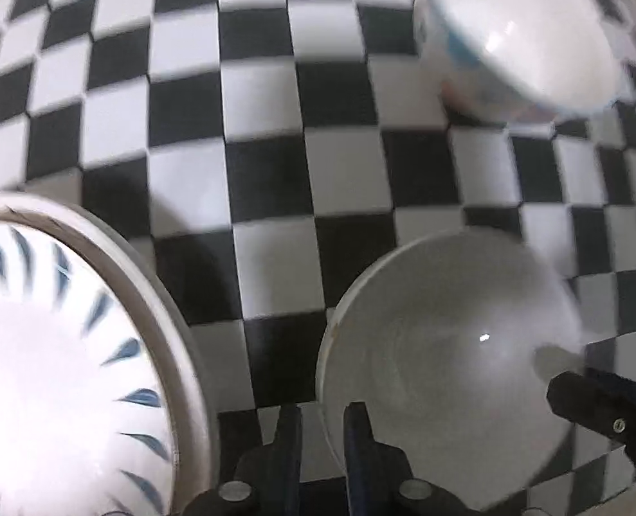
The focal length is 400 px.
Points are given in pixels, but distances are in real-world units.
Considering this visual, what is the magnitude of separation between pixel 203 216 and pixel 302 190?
5.2 centimetres

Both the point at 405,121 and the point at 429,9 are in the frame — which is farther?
the point at 405,121

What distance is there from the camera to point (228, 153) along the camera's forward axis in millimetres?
196

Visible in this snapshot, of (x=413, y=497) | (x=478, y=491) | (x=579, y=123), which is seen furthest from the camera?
(x=579, y=123)

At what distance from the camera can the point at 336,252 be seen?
0.20 meters

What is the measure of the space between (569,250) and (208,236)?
222 mm

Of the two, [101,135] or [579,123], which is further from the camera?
[579,123]

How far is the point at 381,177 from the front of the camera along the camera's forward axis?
0.21 meters

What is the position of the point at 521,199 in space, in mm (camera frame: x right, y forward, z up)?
(125, 219, 40)

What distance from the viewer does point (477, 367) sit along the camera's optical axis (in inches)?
6.80

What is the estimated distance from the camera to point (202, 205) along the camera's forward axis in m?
0.19

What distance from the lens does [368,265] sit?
0.661 feet

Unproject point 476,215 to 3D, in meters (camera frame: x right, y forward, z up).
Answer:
(0.091, 0.213, 0.026)

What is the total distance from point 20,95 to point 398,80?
23.4 centimetres

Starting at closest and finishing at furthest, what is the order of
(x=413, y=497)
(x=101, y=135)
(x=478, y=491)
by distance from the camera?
(x=413, y=497) < (x=478, y=491) < (x=101, y=135)

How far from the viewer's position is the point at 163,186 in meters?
0.19

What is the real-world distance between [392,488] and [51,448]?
7.64 inches

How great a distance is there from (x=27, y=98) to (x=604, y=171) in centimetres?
39.6

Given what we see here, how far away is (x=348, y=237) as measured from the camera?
201mm

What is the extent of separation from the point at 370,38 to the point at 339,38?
0.75 inches

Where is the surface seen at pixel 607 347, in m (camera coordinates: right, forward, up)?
(0.211, 0.223, -0.057)

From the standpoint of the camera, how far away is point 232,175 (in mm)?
195

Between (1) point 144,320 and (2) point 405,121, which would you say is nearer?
(1) point 144,320
